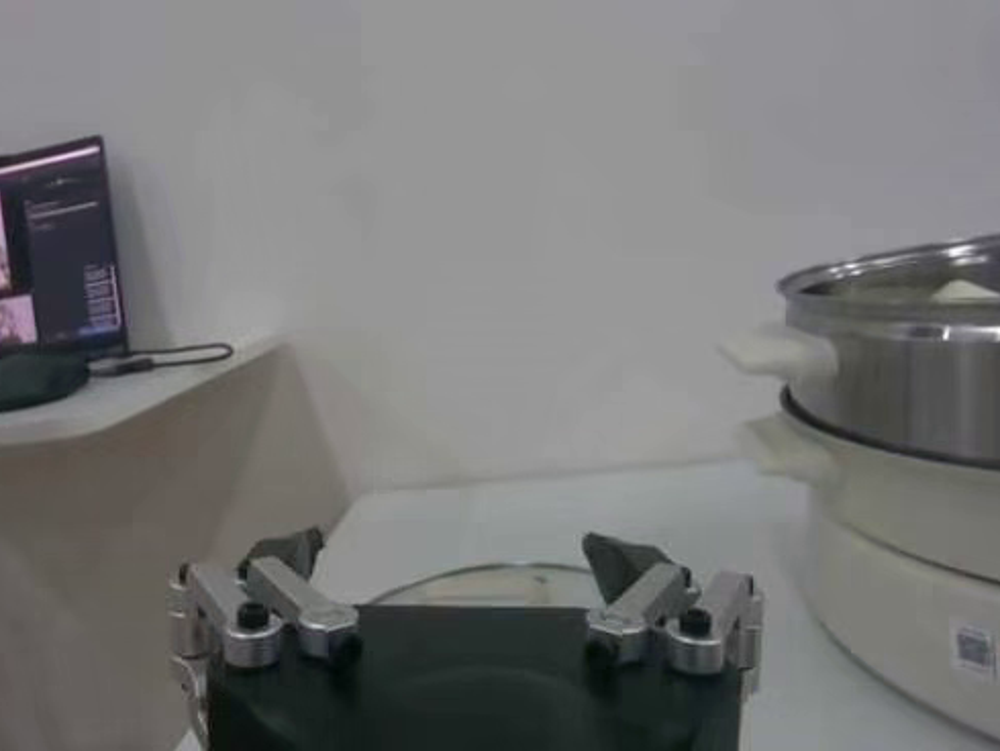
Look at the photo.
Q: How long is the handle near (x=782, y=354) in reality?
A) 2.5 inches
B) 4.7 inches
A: A
